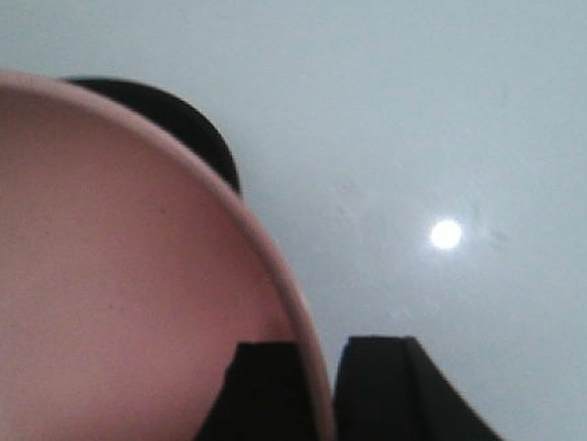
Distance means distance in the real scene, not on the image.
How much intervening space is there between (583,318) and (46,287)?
0.274m

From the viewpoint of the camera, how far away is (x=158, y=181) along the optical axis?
0.414ft

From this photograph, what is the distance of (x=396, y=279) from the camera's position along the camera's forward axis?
0.352 m

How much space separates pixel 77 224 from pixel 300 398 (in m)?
0.069

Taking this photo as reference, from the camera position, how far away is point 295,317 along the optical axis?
0.358 ft

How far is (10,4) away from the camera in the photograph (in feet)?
1.619

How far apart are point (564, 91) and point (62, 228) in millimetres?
352

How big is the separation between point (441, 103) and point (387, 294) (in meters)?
0.134

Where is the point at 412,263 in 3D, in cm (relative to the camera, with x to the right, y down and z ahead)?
(6.4, 2.3, 35.5)

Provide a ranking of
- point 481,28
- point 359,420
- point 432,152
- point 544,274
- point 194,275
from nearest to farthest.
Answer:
point 359,420
point 194,275
point 544,274
point 432,152
point 481,28

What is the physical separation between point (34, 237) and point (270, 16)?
13.96 inches

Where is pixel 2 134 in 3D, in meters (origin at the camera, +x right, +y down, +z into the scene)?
(-0.053, -0.016, 0.122)

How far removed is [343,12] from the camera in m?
0.459

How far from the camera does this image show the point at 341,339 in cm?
33.7

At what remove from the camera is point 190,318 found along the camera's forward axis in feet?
0.455

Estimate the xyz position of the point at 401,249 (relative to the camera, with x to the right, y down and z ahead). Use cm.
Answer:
(5.9, 1.6, 36.0)

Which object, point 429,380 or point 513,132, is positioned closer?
point 429,380

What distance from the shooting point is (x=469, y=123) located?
39.9cm

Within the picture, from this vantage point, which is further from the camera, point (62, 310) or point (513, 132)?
point (513, 132)

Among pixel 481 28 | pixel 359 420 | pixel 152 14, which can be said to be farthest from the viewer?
pixel 152 14

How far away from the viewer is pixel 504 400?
31.5 cm

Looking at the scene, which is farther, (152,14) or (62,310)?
(152,14)

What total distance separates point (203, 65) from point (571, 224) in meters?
0.253
